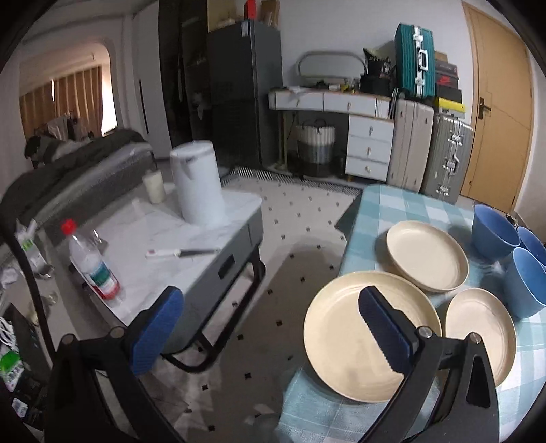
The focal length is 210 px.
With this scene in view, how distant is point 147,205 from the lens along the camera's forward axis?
2.407 feet

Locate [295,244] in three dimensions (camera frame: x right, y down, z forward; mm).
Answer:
(120, 88, 1046)

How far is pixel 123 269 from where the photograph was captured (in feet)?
1.506

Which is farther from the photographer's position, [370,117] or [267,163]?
[267,163]

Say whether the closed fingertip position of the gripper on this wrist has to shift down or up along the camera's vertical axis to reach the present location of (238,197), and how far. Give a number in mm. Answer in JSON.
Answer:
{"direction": "up", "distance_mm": 138}

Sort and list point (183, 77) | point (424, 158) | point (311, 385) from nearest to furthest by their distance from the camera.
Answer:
point (311, 385)
point (424, 158)
point (183, 77)

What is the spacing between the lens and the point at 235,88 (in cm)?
147.6

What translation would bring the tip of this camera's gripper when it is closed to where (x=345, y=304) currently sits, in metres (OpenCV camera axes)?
(0.103, 0.073, 0.132)

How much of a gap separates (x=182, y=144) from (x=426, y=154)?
245.4cm

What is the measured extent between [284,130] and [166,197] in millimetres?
1266

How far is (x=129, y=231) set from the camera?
59.9 centimetres

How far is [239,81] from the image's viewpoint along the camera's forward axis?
142.1 cm

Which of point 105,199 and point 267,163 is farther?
point 267,163

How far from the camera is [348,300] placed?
267mm

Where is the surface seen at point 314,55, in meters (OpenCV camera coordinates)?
(0.385, -1.535, 1.382)

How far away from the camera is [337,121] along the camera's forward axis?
153.4cm

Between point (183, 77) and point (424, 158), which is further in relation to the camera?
point (183, 77)

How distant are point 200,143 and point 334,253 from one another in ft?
2.500

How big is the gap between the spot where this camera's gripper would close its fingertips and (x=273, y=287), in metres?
0.736

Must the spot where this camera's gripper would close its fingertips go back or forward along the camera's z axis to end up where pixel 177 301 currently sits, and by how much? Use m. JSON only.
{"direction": "back", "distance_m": 0.035}

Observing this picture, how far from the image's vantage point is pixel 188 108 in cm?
184.4

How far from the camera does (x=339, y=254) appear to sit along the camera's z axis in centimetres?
96.7

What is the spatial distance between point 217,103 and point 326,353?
2.010m

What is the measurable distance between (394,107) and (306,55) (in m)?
0.946

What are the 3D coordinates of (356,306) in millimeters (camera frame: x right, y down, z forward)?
(118, 112, 260)

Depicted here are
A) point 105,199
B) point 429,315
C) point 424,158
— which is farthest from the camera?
point 424,158

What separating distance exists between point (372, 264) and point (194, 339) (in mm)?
456
